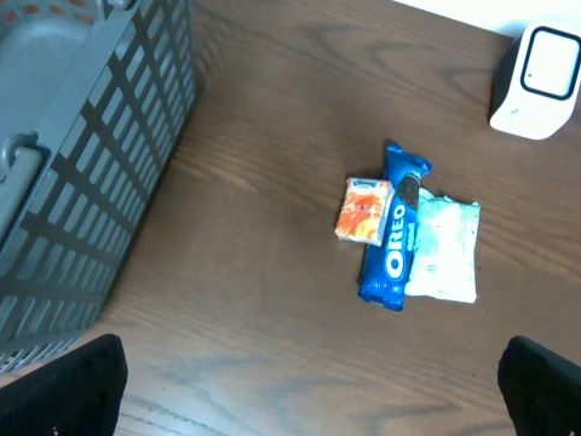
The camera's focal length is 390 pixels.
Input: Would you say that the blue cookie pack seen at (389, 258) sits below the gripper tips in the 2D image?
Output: No.
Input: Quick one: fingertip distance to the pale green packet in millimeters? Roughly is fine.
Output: Something like 394mm.
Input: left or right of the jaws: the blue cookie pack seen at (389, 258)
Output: Easy: right.
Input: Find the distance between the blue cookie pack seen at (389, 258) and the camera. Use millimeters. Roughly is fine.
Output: 438mm or so.
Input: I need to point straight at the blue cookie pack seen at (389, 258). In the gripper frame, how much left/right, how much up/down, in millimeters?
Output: Move 88mm right and 161mm down.
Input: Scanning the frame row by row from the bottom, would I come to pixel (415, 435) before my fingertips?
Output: Yes.
